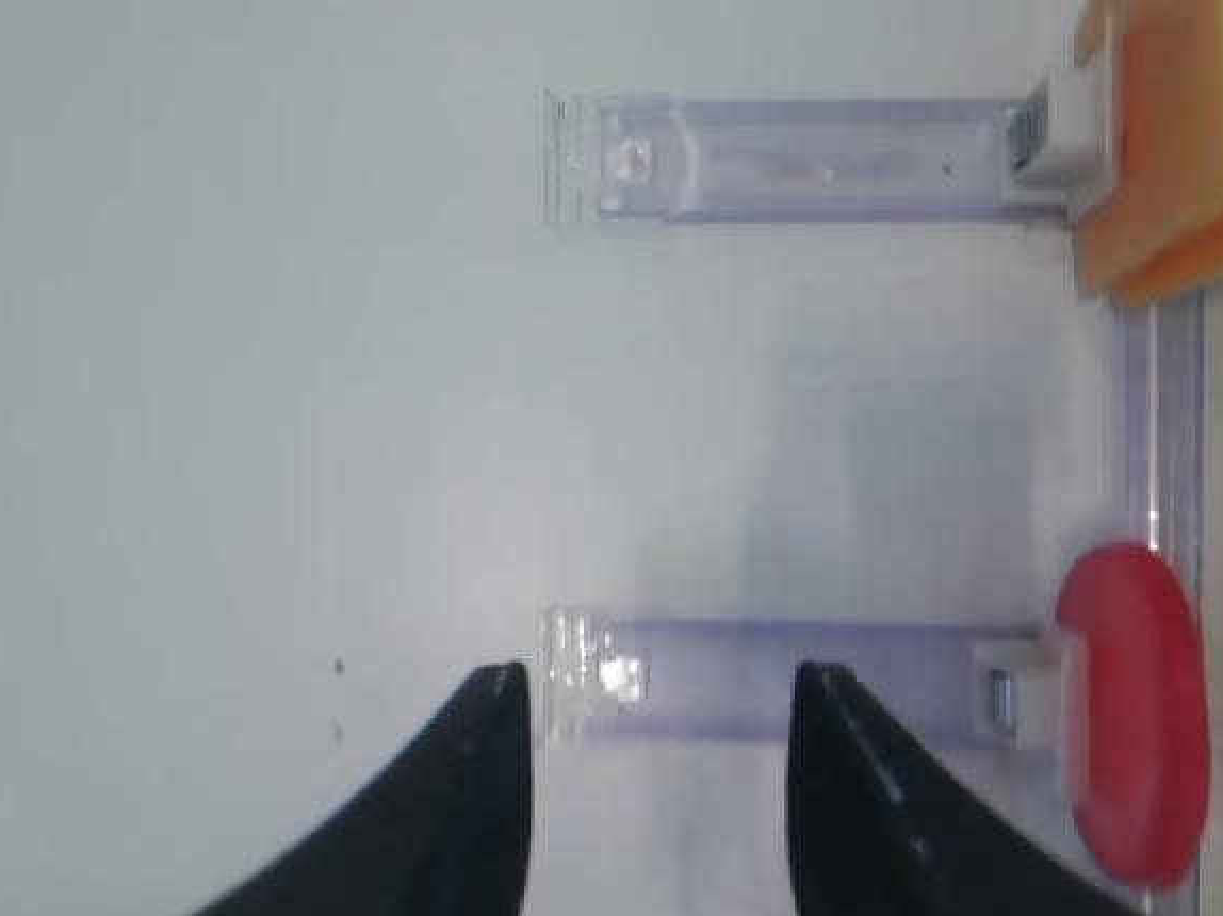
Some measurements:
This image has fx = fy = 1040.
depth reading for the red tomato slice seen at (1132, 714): 24.5 centimeters
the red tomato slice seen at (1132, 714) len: 7.9 centimeters
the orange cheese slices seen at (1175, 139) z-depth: 23.8 centimeters
